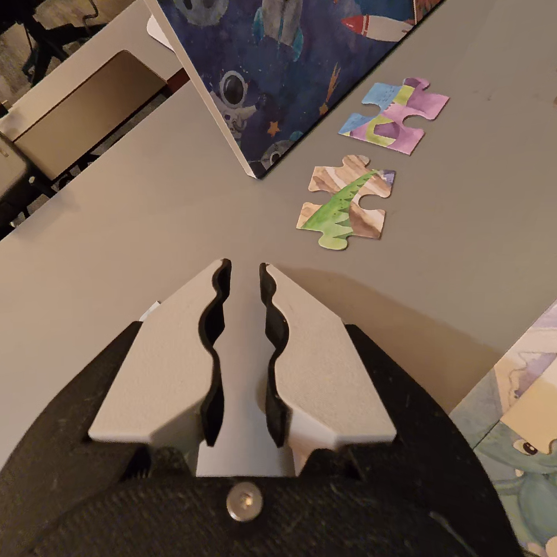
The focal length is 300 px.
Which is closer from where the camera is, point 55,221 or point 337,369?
point 337,369

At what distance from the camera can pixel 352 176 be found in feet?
0.620

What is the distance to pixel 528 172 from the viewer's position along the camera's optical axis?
168mm

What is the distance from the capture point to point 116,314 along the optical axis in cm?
18.5

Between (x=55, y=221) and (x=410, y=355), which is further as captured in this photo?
(x=55, y=221)

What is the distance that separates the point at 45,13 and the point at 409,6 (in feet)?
10.269

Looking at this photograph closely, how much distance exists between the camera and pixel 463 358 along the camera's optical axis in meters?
0.139

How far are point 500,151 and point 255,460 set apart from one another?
202 mm

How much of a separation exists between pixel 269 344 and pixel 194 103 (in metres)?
0.211

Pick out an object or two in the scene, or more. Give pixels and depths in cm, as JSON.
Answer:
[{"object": "teal creature", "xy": [543, 488], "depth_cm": 11.5}]

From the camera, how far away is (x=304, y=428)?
67 millimetres

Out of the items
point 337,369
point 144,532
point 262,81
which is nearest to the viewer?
point 144,532

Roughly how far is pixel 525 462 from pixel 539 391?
0.028 m

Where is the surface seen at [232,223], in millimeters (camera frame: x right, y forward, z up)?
(-31, 195, 34)

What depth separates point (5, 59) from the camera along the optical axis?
203.2 centimetres

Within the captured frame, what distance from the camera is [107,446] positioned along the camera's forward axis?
5.7cm

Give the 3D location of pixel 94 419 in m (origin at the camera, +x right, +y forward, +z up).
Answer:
(-0.042, 0.061, -0.032)

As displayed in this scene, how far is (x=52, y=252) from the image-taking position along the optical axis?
8.63 inches
